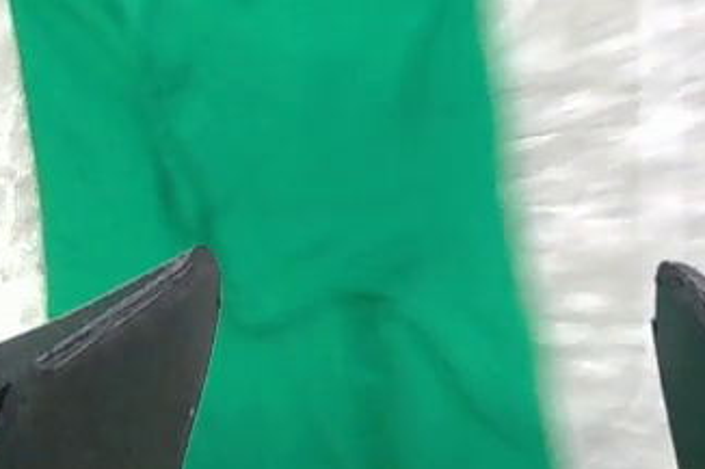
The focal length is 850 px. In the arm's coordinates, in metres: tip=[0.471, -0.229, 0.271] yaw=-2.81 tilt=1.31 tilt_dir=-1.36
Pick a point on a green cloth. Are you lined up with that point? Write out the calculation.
Green cloth: pixel (260, 89)
Spot straight below the gripper: (205, 421)
Gap right in the image ≈ 0.004 m
Gap up in the image ≈ 0.152 m
Image right, in the arm's axes = (cos(yaw), sin(yaw)) = (cos(-2.81), sin(-2.81)) = (-0.946, -0.326)
Image up, in the arm's axes = (-sin(yaw), cos(yaw)) = (0.326, -0.946)
Move = gap right × image right + gap up × image up = 0.004 × (-0.946, -0.326) + 0.152 × (0.326, -0.946) = (0.046, -0.145) m
New position = tip + move = (0.471, -0.229) + (0.046, -0.145) = (0.517, -0.374) m
Distance to move = √(0.046² + (-0.145)²) = 0.152 m
Lined up (within 0.02 m)? 0.152 ≥ 0.02, so no
